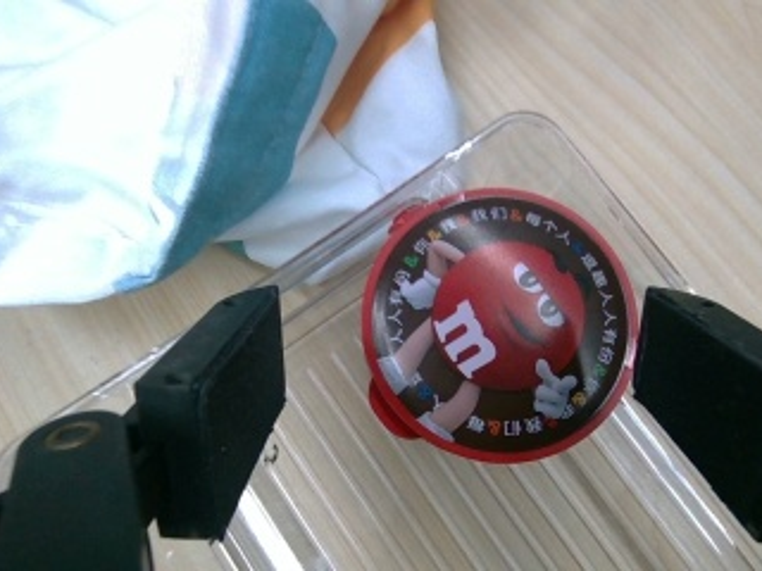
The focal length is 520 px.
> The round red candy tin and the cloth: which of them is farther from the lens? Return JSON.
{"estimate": "cloth"}
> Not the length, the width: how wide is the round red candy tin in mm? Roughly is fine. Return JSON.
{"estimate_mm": 57}
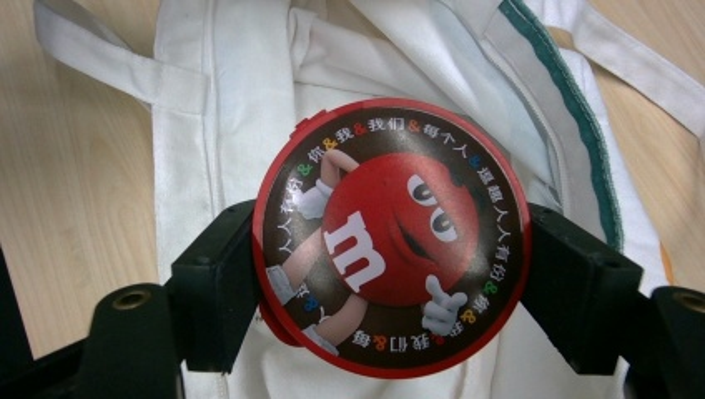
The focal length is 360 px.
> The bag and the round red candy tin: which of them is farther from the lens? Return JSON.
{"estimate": "bag"}
